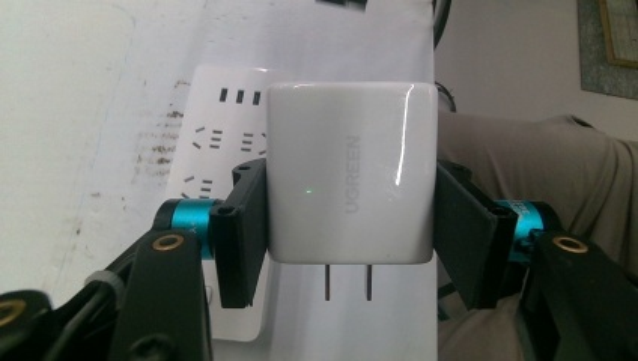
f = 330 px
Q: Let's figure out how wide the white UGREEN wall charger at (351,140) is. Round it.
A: Approx. 5 cm.
